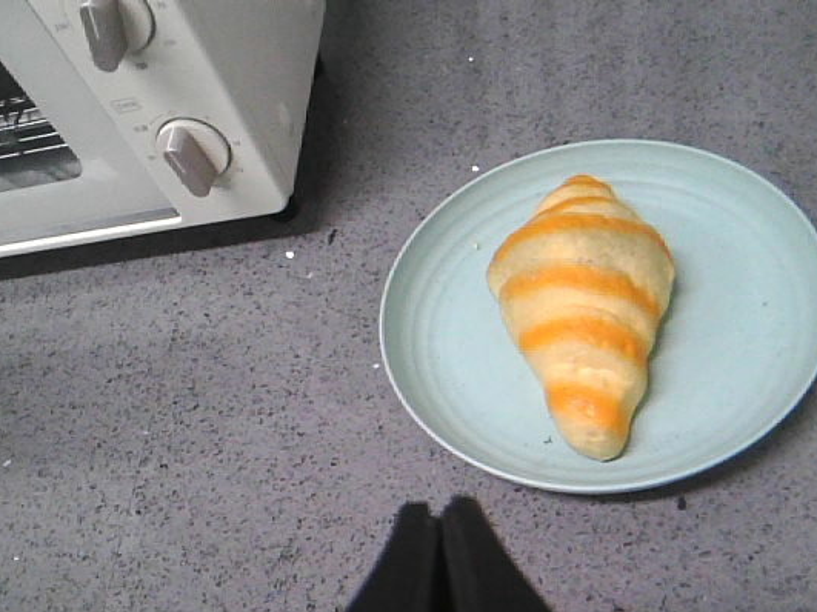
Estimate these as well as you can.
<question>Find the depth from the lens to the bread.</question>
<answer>Roughly 12.7 in from the viewpoint.</answer>
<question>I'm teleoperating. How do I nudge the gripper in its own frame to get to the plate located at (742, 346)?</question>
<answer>Move the gripper 5.2 in to the right, 1.7 in down and 8.4 in forward.</answer>
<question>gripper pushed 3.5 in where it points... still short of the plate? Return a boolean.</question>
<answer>true</answer>
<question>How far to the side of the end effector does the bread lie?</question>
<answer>Close to 2.4 in to the right.</answer>
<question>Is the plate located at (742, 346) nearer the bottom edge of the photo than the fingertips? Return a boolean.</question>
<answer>False.</answer>
